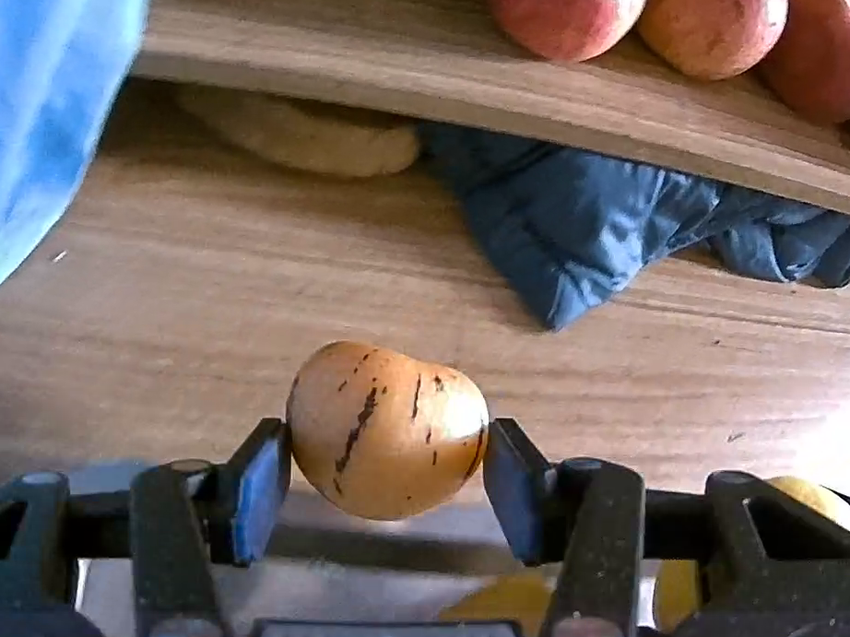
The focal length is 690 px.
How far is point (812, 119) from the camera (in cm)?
27.3
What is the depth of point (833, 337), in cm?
29.3
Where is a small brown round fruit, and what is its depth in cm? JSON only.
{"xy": [387, 428], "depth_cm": 13.1}
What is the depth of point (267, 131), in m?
0.254
